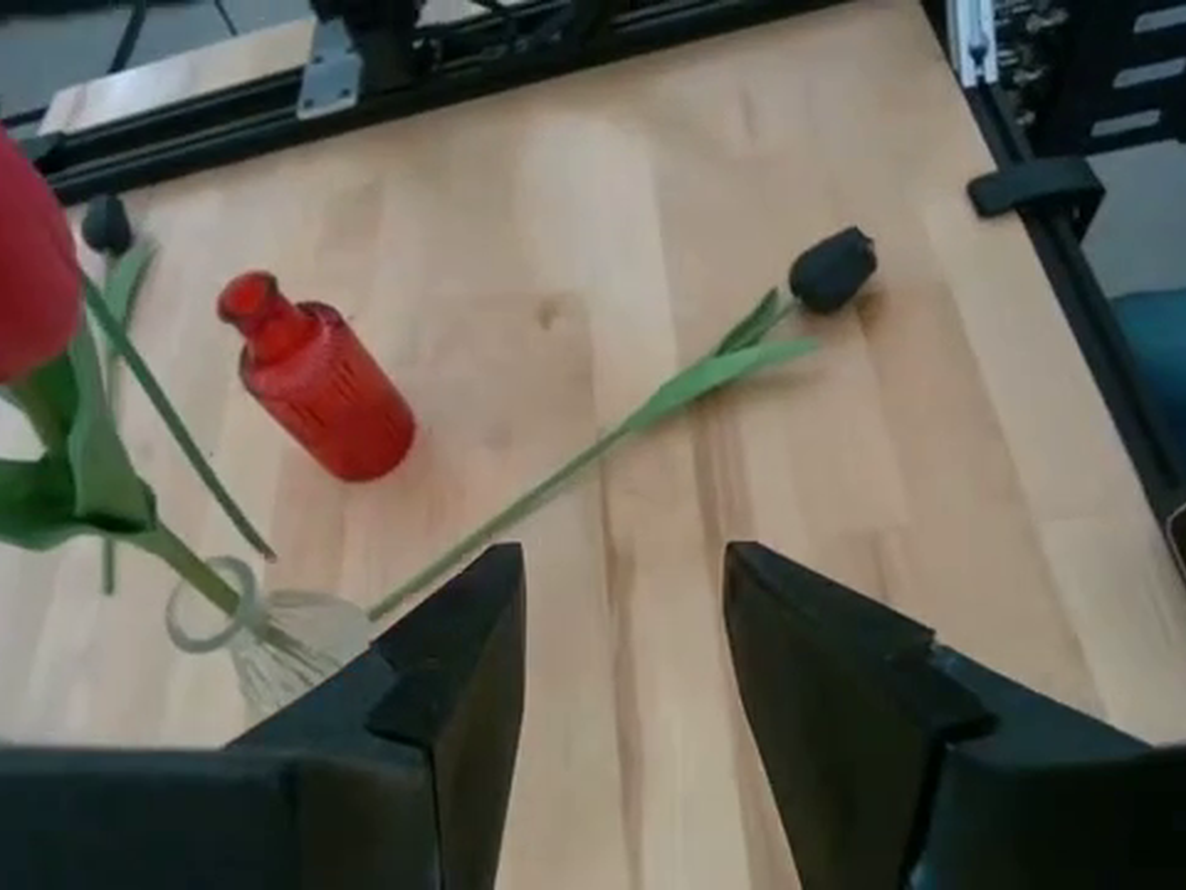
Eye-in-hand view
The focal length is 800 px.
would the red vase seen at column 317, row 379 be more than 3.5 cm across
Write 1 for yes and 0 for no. 1
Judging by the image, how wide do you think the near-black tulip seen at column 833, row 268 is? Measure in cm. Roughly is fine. Approximately 3 cm.
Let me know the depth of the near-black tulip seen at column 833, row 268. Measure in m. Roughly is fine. Approximately 0.40 m.
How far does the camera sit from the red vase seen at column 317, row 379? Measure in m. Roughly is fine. Approximately 0.38 m.
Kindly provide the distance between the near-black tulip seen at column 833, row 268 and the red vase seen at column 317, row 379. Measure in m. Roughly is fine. Approximately 0.26 m.
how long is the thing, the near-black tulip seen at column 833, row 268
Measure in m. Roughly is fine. Approximately 0.05 m.
